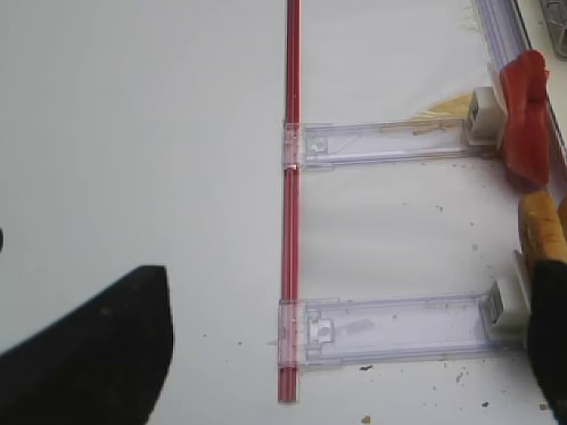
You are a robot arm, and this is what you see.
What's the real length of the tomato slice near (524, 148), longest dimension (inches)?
My estimate is 3.2 inches.
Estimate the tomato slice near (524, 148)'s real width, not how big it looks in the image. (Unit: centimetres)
Roughly 2.3 centimetres.
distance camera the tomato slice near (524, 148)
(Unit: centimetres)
I'd say 34.7 centimetres.
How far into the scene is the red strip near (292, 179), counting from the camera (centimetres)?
Depth: 39.2 centimetres.
